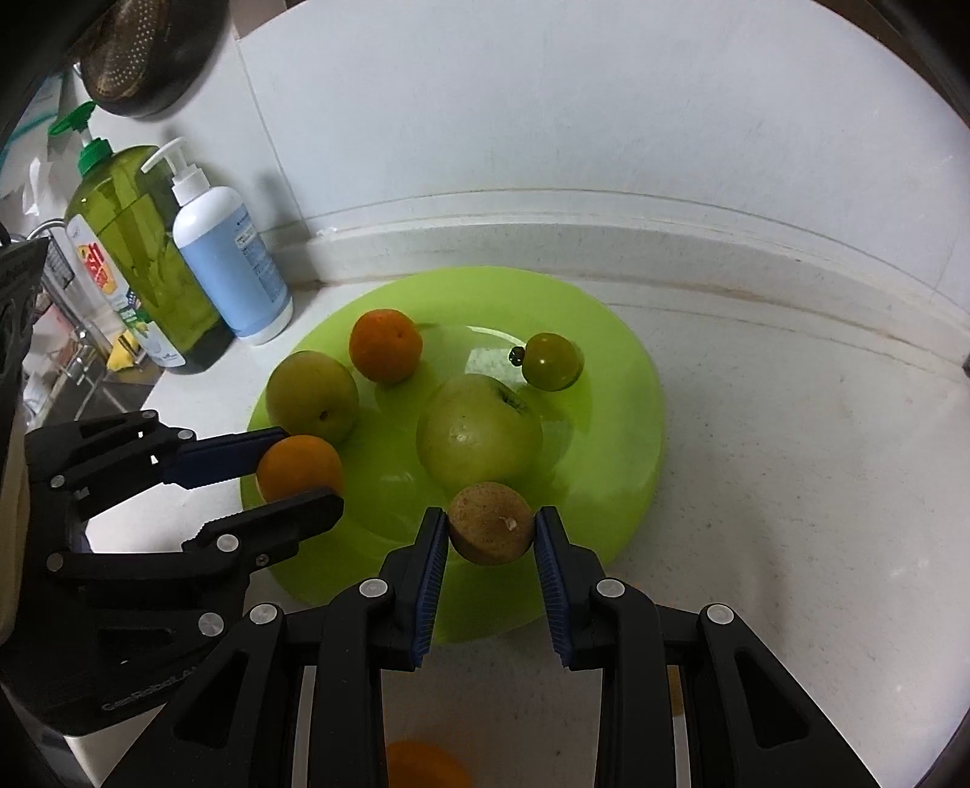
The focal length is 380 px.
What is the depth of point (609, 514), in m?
0.14
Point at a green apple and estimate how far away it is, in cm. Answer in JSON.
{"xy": [479, 431], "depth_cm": 13.2}
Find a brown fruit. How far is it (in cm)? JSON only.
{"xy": [491, 523], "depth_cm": 11.1}
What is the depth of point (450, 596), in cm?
12.9
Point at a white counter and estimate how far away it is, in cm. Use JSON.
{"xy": [789, 485], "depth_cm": 14.3}
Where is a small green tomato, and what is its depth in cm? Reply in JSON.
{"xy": [552, 361], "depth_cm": 17.4}
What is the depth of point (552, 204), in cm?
22.1
